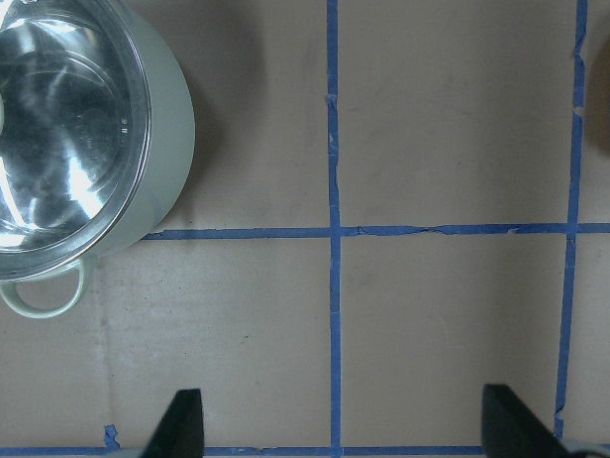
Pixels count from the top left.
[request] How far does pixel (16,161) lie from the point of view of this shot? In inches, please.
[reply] ~15.8 inches
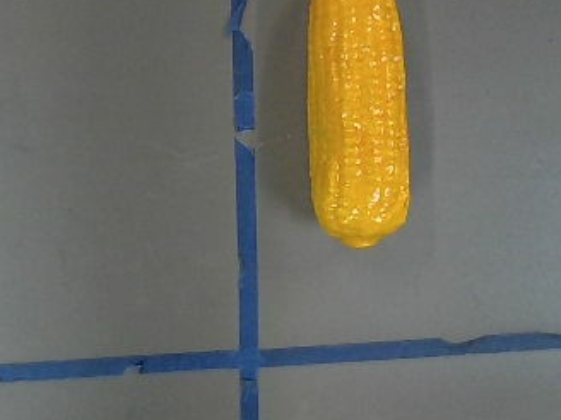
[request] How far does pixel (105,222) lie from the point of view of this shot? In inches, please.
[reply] ~15.1 inches
